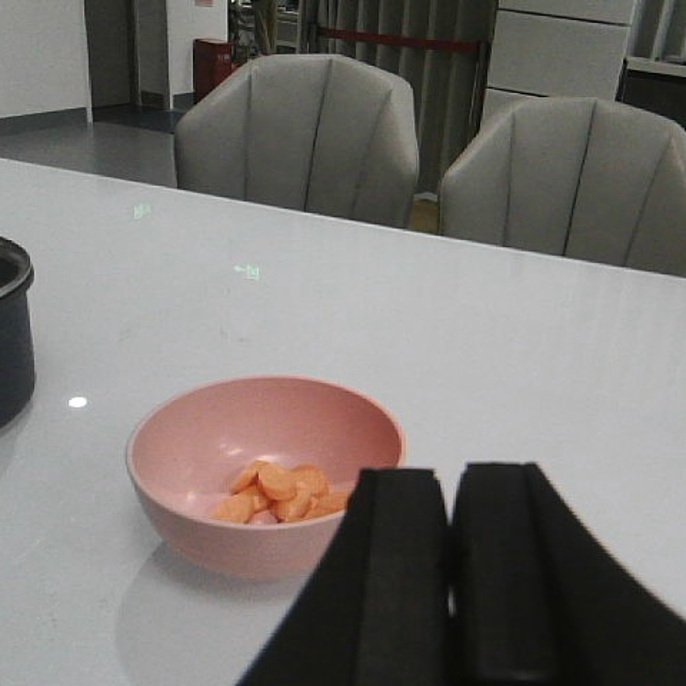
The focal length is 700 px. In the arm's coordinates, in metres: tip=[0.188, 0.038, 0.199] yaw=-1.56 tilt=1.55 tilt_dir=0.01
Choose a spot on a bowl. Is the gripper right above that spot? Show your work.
Bowl: pixel (195, 443)
Spot straight below the gripper: below the picture
Offset right in the picture ≈ -0.124 m
Offset up in the picture ≈ 0.235 m
Picture right, in the arm's axes = (cos(yaw), sin(yaw)) = (cos(-1.56), sin(-1.56)) = (0.011, -1.000)
Picture up, in the arm's axes = (-sin(yaw), cos(yaw)) = (1.000, 0.011)
Move = offset right * picture right + offset up * picture up = -0.124 * (0.011, -1.000) + 0.235 * (1.000, 0.011) = (0.234, 0.127) m
Target = tip + move = (0.188, 0.038) + (0.234, 0.127) = (0.422, 0.165) m
Distance to move = sqrt(0.234^2 + 0.127^2) = 0.266 m
Lined up (within 0.02 m)? 0.266 >= 0.02, so no
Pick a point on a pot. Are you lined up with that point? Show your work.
Pot: pixel (13, 353)
Spot straight below the gripper: below the picture
Offset right in the picture ≈ -0.246 m
Offset up in the picture ≈ 0.287 m
Picture right, in the arm's axes = (cos(yaw), sin(yaw)) = (cos(-1.56), sin(-1.56)) = (0.011, -1.000)
Picture up, in the arm's axes = (-sin(yaw), cos(yaw)) = (1.000, 0.011)
Move = offset right * picture right + offset up * picture up = -0.246 * (0.011, -1.000) + 0.287 * (1.000, 0.011) = (0.284, 0.249) m
Target = tip + move = (0.188, 0.038) + (0.284, 0.249) = (0.472, 0.287) m
Distance to move = sqrt(0.284^2 + 0.249^2) = 0.378 m
Lined up (within 0.02 m)? 0.378 >= 0.02, so no
